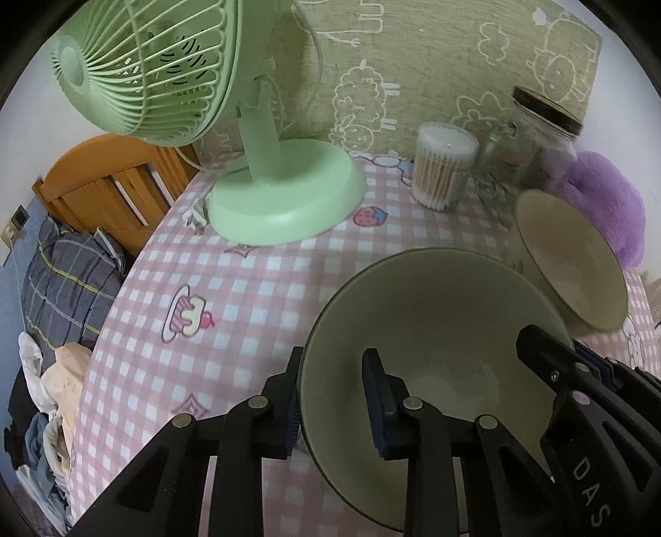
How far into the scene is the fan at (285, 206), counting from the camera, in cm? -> Somewhere near 21.4 cm.
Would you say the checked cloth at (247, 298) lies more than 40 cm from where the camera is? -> No.
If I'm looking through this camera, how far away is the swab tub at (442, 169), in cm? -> Roughly 19.1 cm.
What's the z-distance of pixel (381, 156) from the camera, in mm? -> Close to 281 mm.
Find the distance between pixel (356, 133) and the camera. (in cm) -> 27.7 cm, roughly.
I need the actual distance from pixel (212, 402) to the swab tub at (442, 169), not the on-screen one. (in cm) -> About 26.0 cm, straight-line.
